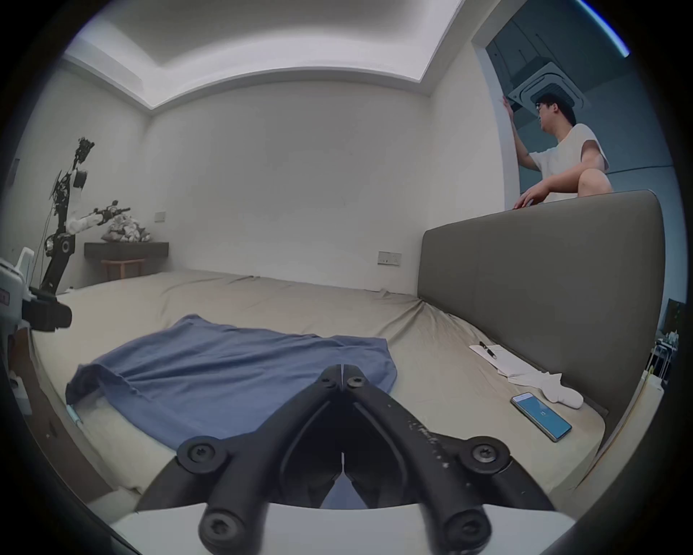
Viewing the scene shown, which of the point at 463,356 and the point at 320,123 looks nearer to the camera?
the point at 463,356

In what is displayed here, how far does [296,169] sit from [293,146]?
0.715 feet

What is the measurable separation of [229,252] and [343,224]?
94.1 centimetres

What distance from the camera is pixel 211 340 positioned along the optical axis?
460 mm

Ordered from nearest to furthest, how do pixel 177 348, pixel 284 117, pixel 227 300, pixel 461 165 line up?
pixel 177 348, pixel 227 300, pixel 461 165, pixel 284 117

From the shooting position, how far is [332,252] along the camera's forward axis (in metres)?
1.504

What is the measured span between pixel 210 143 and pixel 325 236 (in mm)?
1440

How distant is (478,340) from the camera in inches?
25.53

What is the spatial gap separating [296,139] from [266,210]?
2.085 ft

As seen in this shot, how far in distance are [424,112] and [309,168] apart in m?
1.184

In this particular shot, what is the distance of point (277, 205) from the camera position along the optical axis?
1.443 metres

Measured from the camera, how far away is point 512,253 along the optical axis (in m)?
0.556

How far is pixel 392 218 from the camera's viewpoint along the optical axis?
148.4cm

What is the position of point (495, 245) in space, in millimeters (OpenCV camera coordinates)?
(577, -126, 654)

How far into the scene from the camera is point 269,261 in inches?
58.87

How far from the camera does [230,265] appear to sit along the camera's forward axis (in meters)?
1.486

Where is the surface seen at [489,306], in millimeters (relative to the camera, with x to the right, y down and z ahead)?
(559, 110, 674)

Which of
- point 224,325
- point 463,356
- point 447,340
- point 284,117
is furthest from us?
point 284,117

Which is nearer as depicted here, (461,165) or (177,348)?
(177,348)

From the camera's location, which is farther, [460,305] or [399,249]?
[399,249]

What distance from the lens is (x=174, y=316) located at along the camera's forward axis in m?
0.547

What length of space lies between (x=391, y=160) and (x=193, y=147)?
1.846 m

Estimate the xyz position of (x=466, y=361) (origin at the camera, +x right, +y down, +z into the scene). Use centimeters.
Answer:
(34.5, 24.0, 49.2)
